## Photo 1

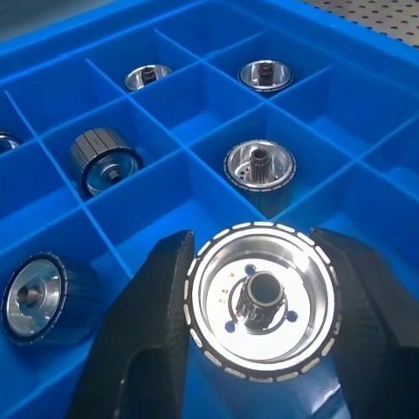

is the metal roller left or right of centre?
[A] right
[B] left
B
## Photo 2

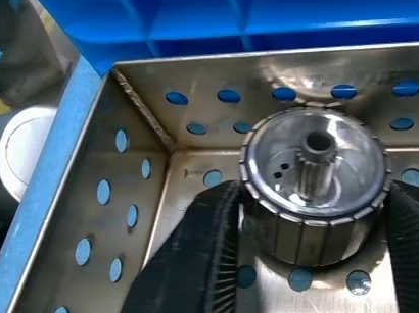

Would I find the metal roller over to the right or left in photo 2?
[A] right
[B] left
A
